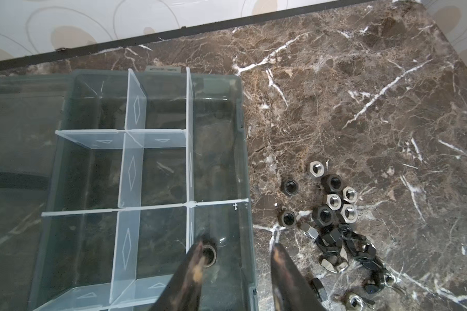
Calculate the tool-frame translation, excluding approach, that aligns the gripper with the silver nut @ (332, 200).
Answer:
Right: 14.0 centimeters / down: 8.3 centimeters
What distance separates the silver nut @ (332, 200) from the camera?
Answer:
25.4 centimeters
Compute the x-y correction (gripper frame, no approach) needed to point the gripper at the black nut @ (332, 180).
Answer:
Right: 14.3 centimeters / down: 6.2 centimeters
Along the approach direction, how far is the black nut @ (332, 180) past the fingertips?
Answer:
15.2 centimeters
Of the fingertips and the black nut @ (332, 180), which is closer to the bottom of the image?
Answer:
The fingertips
